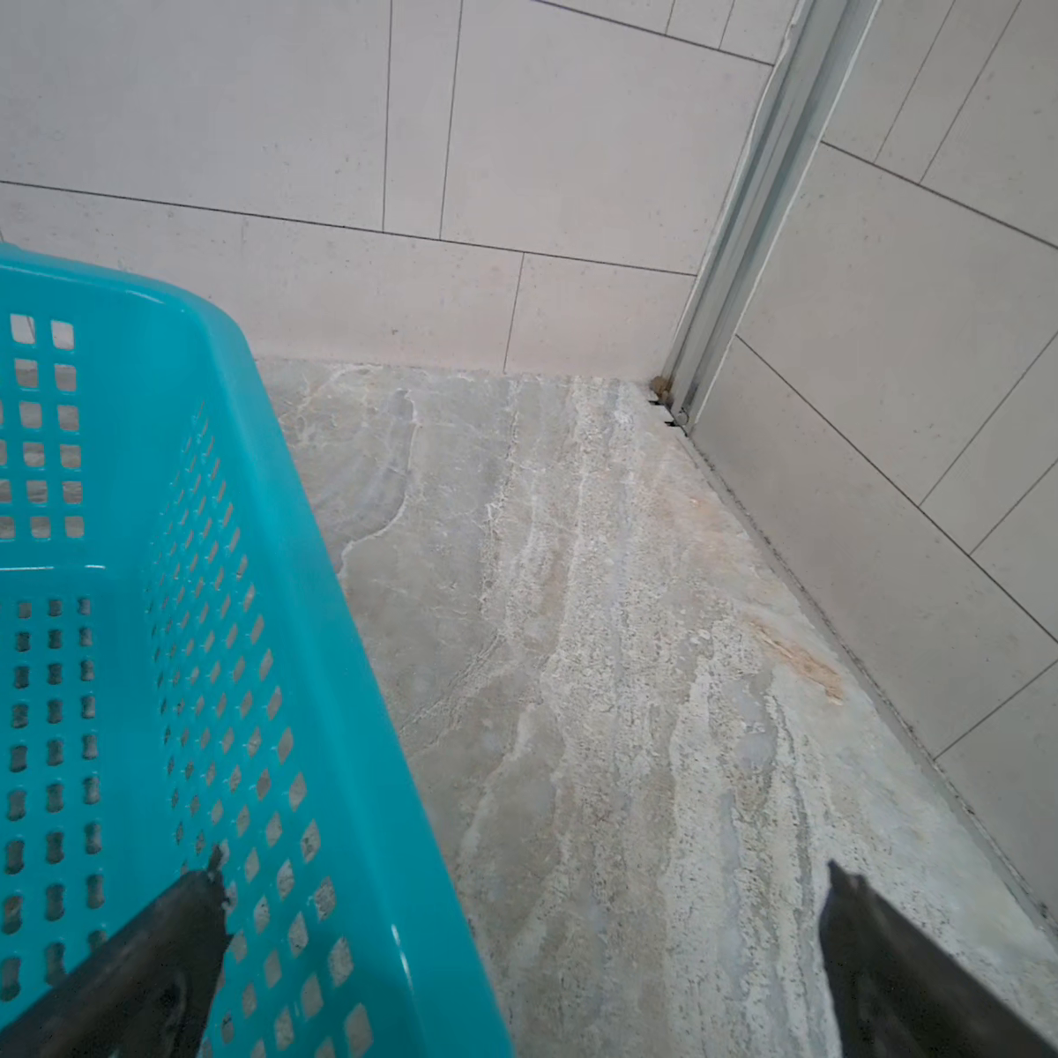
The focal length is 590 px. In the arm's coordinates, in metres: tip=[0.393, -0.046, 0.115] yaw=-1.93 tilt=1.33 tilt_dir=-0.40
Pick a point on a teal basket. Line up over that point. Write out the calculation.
Teal basket: at (38, 674)
Where the gripper would land: (463, 1052)
Gap right in the image: about -0.157 m
Gap up in the image: about 0.088 m
Image right, in the arm's axes = (cos(yaw), sin(yaw)) = (cos(-1.93), sin(-1.93)) = (-0.352, -0.936)
Image up, in the arm's axes = (-sin(yaw), cos(yaw)) = (0.936, -0.352)
Move = gap right * image right + gap up * image up = -0.157 * (-0.352, -0.936) + 0.088 * (0.936, -0.352) = (0.138, 0.116) m
New position = tip + move = (0.393, -0.046) + (0.138, 0.116) = (0.531, 0.070) m
Length of the move = sqrt(0.138^2 + 0.116^2) = 0.180 m
Lined up before moving (within 0.02 m)? 0.180 >= 0.02, so no
